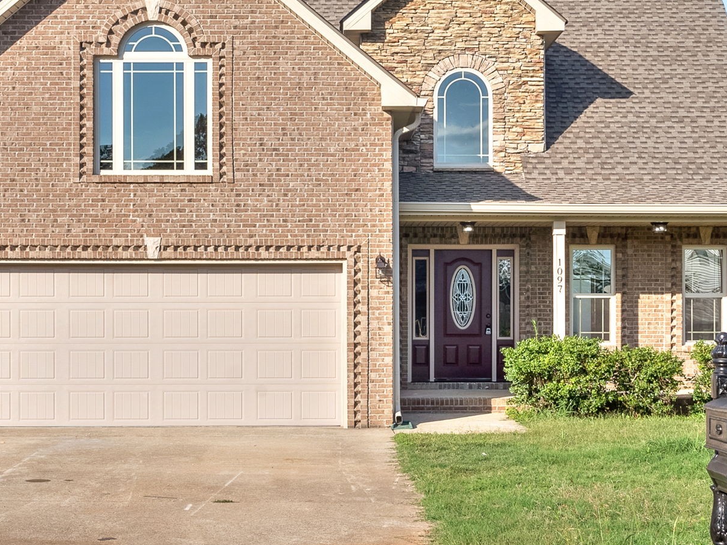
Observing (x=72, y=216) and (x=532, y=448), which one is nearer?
(x=532, y=448)

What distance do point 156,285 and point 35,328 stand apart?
180cm

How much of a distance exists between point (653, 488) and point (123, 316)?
803 cm

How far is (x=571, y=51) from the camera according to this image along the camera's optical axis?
1965cm

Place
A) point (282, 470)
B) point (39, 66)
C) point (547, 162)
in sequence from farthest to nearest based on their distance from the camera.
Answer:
point (547, 162)
point (39, 66)
point (282, 470)

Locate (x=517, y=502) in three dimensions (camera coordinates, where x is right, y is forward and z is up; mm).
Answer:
(1312, 9222, -1960)

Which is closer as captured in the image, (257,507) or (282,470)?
(257,507)

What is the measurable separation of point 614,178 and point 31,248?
9.16 metres

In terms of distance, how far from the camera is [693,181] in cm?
1730

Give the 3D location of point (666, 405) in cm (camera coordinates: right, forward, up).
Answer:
(446, 1602, -196)

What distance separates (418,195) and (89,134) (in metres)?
5.08

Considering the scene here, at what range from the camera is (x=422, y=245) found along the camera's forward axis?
700 inches

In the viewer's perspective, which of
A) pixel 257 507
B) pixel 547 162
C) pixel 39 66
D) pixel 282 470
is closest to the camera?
pixel 257 507

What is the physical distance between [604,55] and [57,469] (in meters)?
12.8

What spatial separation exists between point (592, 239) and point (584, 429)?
4.77 metres

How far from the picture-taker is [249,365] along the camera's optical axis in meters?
15.1

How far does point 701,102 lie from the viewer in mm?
18823

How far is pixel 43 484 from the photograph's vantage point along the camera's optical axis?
34.6 ft

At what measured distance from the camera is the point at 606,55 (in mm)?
19644

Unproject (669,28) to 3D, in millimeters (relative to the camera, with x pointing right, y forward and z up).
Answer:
(5720, 20172, 4584)

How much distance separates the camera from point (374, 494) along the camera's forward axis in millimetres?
10205

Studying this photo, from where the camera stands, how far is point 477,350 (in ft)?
59.1
